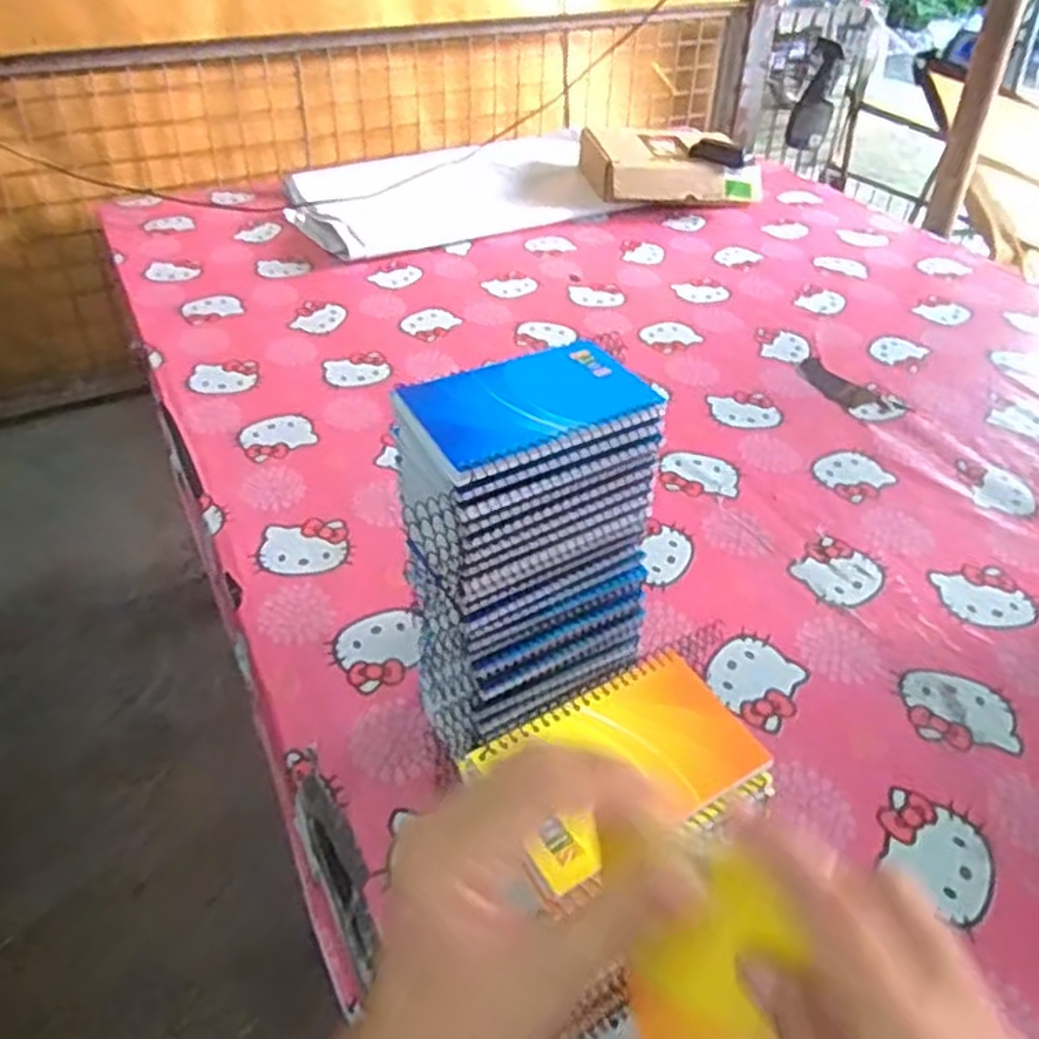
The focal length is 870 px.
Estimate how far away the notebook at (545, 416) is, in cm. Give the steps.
Edges: (394, 439), (635, 375)
True size ≈ 13.9 cm
Size in the image = √((635 − 394)² + (439 − 375)²) = 249 px
Distance from the camera = focal length × true size ÷ size in the image = 870 × 13.9 ÷ 249 = 48.6 cm
